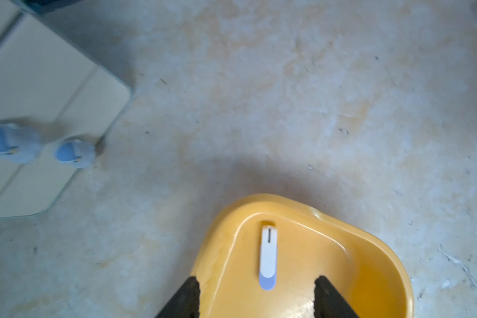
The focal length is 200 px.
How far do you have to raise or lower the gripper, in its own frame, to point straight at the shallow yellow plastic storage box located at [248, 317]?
Down by 12.5 cm.

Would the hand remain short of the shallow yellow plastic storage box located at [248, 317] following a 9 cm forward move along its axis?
Nope.

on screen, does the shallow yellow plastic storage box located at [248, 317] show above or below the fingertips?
Below.

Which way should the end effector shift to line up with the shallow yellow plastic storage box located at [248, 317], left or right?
Left.

